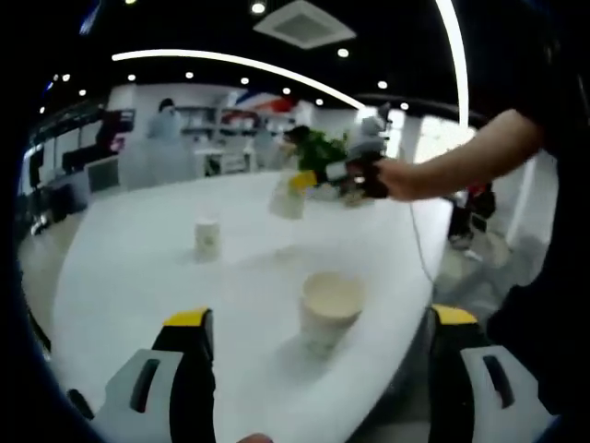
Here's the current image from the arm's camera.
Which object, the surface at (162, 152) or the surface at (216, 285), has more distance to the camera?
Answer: surface at (162, 152)
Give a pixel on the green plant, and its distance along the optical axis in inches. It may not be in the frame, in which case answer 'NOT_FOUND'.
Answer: (318, 152), 29.1in
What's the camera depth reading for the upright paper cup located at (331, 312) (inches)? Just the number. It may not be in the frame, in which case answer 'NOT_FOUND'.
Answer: 6.9
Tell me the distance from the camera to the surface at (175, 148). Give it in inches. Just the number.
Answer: 32.9
